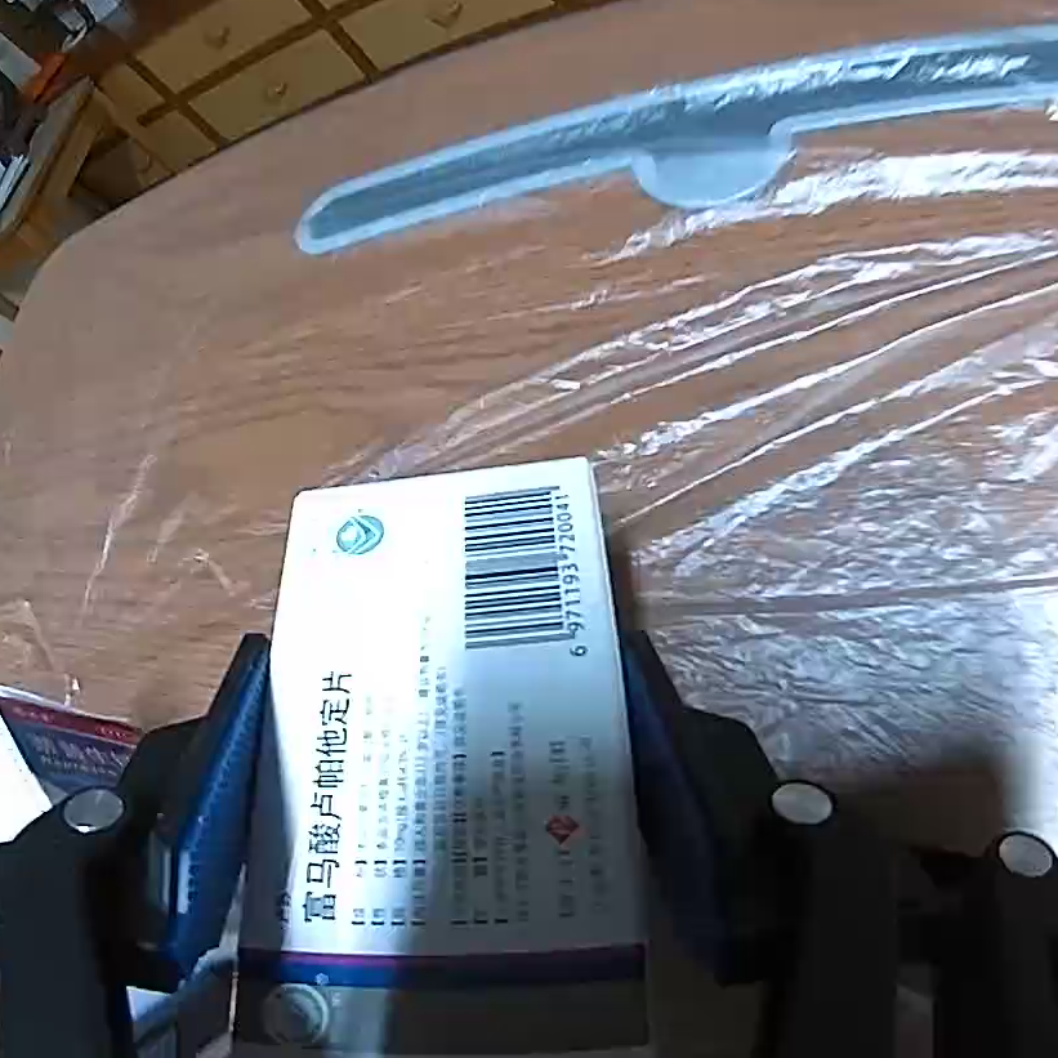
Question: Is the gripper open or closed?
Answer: Partly open, around a box

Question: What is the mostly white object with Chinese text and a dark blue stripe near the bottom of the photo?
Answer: A medicine box

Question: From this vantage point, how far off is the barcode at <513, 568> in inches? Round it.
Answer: The depth is 4 inches.

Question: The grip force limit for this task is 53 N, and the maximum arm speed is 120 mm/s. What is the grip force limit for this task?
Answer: The grip force limit for this task is 53 N.

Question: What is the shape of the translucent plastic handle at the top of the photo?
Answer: It is a long, slightly curved strip with a rounded tab projecting from its lower edge.

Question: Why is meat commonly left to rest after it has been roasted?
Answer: Resting allows the meat to retain more of its juices when it is carved.

